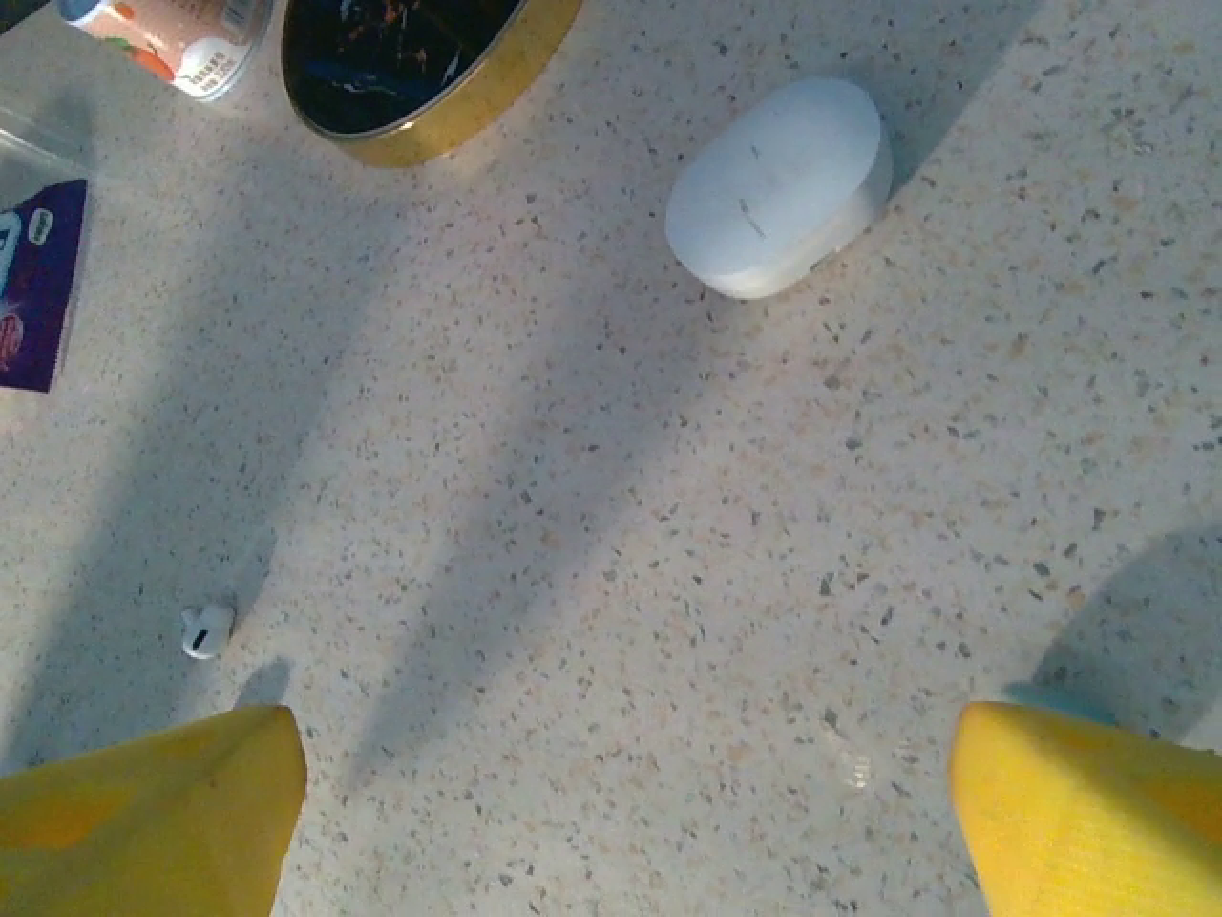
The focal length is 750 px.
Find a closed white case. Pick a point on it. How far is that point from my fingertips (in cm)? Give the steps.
Where the fingertips would meet: at (624, 744), depth ≈ 9.3 cm
Closed white case: at (779, 188), depth ≈ 18.2 cm
Ahead = object depth − fingertip depth = 18.2 − 9.3 = 8.9 cm
Right of the fingertips ≈ 3.9 cm
Down from the fingertips ≈ -10.3 cm
Total distance = √(ahead² + right² + down²) = √(8.9² + 3.9² + (-10.3)²) = 14.2 cm
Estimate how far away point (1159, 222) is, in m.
0.163
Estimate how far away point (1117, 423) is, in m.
0.161
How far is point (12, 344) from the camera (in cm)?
41.6
